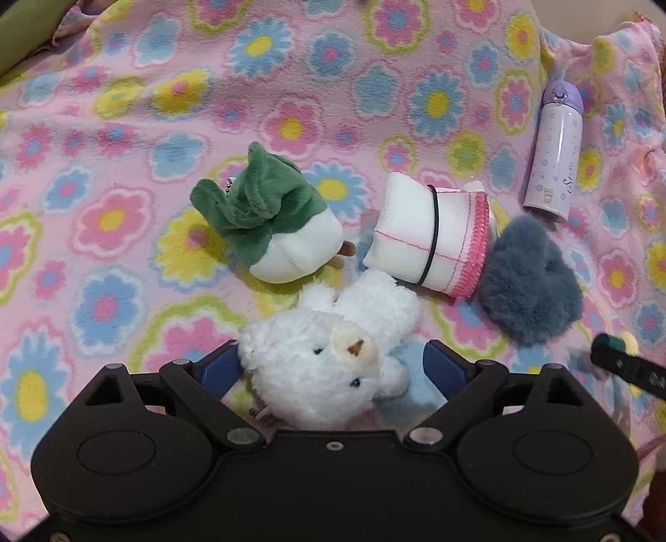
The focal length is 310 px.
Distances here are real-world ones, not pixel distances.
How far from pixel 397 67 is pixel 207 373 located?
306mm

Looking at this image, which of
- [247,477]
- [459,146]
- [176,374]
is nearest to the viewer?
[247,477]

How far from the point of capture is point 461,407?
2.75 inches

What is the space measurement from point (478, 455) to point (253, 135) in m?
0.289

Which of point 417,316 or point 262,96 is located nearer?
point 417,316

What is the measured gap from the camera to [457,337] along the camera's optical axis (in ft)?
0.644

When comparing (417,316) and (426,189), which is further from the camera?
(426,189)

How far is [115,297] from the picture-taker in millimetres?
145

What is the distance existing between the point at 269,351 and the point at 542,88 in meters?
0.426

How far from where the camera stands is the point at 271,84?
0.814 feet

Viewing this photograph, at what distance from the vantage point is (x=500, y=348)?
0.649ft

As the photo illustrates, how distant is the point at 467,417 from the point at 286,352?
2.89 inches

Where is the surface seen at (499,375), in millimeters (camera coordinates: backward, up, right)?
(-85, -33, 52)

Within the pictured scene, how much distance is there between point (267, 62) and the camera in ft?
0.777

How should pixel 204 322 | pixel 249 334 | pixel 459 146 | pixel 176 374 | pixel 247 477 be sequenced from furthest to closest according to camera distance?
pixel 459 146 → pixel 204 322 → pixel 249 334 → pixel 176 374 → pixel 247 477

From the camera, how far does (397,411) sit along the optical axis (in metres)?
0.153

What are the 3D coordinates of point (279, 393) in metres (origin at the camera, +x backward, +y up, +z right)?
(-0.114, -0.048, -0.022)

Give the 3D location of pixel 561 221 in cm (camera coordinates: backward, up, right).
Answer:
(-31.4, 6.3, 28.5)

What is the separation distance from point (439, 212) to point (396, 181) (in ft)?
0.119

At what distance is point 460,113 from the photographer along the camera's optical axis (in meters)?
0.286

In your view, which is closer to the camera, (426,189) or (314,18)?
(426,189)

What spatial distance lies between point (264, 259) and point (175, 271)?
0.198ft

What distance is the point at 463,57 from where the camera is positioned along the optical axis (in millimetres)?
251
